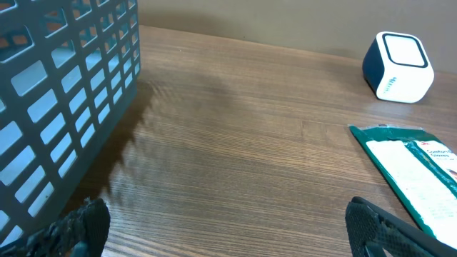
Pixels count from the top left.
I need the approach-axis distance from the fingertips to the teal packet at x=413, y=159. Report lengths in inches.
It's 7.6 in.
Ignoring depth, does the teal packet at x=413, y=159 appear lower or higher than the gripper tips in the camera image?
In the camera image, the teal packet at x=413, y=159 appears higher than the gripper tips.
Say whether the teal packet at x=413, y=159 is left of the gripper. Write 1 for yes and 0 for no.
0
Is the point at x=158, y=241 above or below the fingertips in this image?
The point at x=158, y=241 appears below the fingertips in the image.
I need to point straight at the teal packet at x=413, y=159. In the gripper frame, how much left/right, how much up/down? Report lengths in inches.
Move 10.0 in to the right and 4.1 in down.
